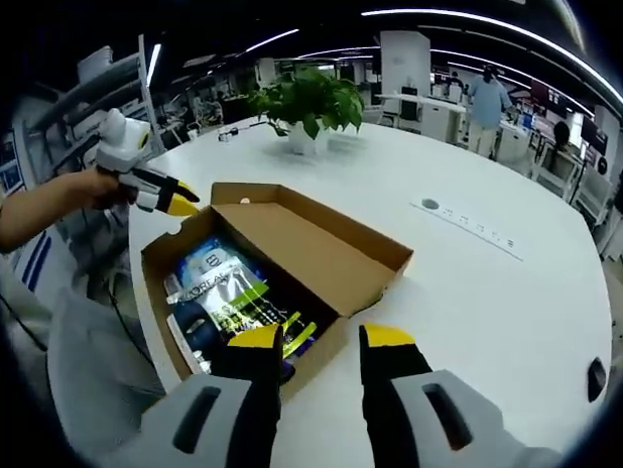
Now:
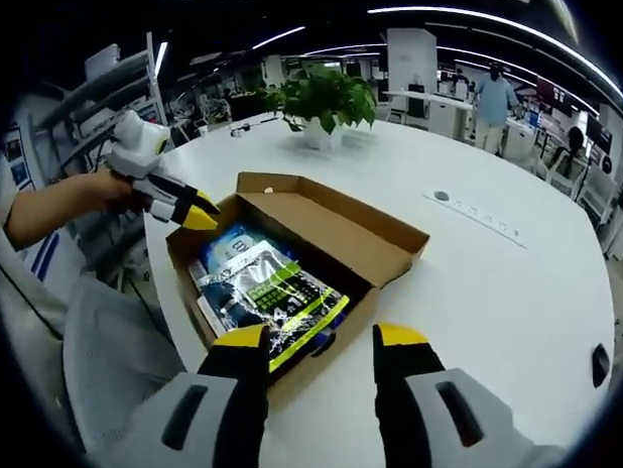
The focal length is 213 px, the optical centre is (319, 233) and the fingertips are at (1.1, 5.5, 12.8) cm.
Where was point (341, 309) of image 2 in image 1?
[309, 335]
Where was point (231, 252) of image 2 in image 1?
[204, 267]
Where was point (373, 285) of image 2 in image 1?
[340, 315]
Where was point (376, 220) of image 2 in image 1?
[357, 233]
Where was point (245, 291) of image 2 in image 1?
[211, 312]
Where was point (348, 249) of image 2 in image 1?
[318, 270]
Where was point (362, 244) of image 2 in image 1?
[338, 261]
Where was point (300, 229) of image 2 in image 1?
[270, 248]
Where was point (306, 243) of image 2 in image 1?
[274, 264]
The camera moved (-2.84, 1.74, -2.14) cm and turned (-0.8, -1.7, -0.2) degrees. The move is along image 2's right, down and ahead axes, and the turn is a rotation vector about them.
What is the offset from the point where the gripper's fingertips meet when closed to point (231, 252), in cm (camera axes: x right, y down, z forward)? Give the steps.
In image 1: (204, 267)
Lens distortion: too large to triangulate
Depth ≈ 32.1 cm
Right of the camera ≈ -14.2 cm
Down from the camera ≈ 3.1 cm
From the fingertips = (right, down, depth) - fingertips = (-14.2, 3.1, 32.1) - (1.1, 5.5, 12.8) = (-15.3, -2.4, 19.3) cm
Between the fingers? no
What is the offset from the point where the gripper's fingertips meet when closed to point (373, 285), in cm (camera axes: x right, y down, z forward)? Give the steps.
In image 1: (340, 315)
Lens distortion: small
With the camera's turn undone = (340, 315) rotated by (0.8, 1.7, 0.2) degrees = (346, 312)
Parallax in x = 346 - 373 = -27 px
Pixels from centre = 346 - 319 = 27 px
Depth = (focal length · move right - pixels from centre · move ahead) / parallax = (213 · (-2.84) - 27 · (-2.14)) / (-27) = (-604.92 - (-57.78)) / (-27) = -547.14 / (-27) = 20.3 cm
Right of the camera ≈ 5.4 cm
Down from the camera ≈ 5.3 cm
From the fingertips = (right, down, depth) - fingertips = (5.4, 5.3, 20.3) - (1.1, 5.5, 12.8) = (4.3, -0.2, 7.5) cm
Between the fingers? no
